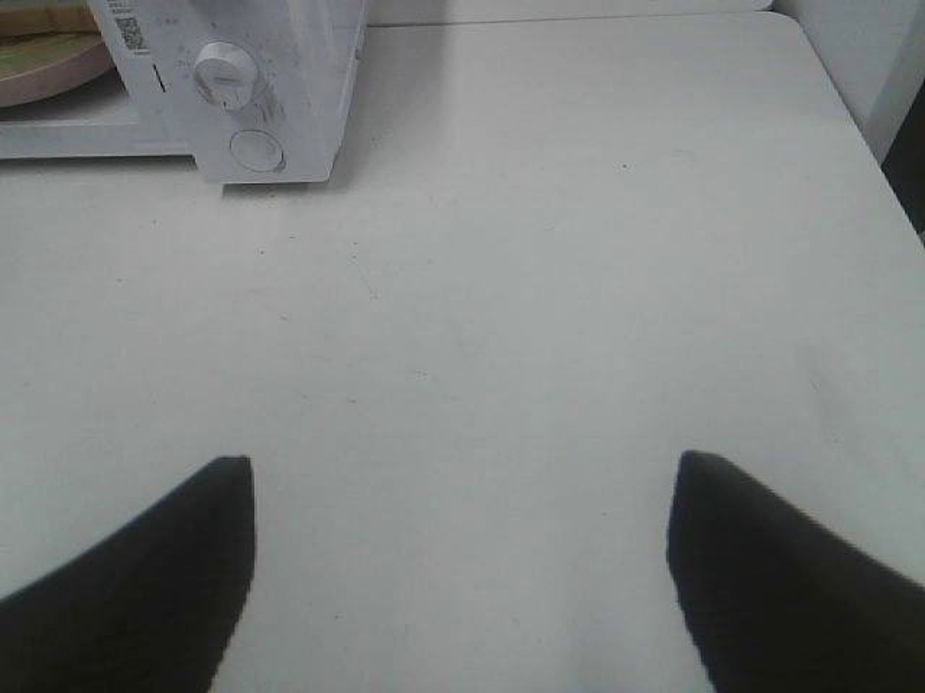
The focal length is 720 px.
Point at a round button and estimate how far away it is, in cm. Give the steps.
Pixel: (255, 150)
Opposite edges: (230, 150), (282, 150)
Size in pixels = 282 - 230 = 52 px
Actual size ≈ 3.6 cm
Depth = focal length × actual size / size in pixels = 720 × 3.6 / 52 = 49.8 cm
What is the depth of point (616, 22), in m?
0.68
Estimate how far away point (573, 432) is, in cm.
40.4
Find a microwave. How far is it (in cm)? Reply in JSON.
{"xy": [239, 85], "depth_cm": 44.5}
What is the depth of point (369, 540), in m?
0.37
